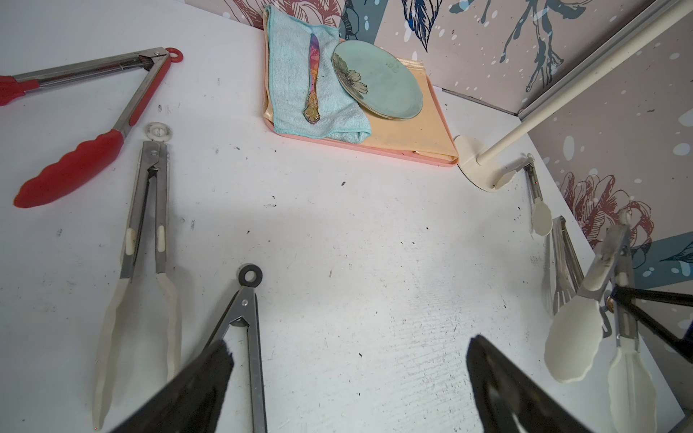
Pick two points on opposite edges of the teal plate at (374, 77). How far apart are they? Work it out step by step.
Physical size ≈ 19.9 cm
Opposite edges: (337, 45), (416, 115)
Size in pixels = √((416 - 337)² + (115 - 45)²) = 106 px
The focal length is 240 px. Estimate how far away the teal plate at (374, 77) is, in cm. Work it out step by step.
Depth = focal length × physical size / size in pixels = 240 × 19.9 / 106 = 45.1 cm
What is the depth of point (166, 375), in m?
0.200
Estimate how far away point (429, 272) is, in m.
0.354
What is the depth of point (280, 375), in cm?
23.2
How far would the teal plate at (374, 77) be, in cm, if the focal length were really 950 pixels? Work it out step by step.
Depth = focal length × physical size / size in pixels = 950 × 19.9 / 106 = 178.3 cm
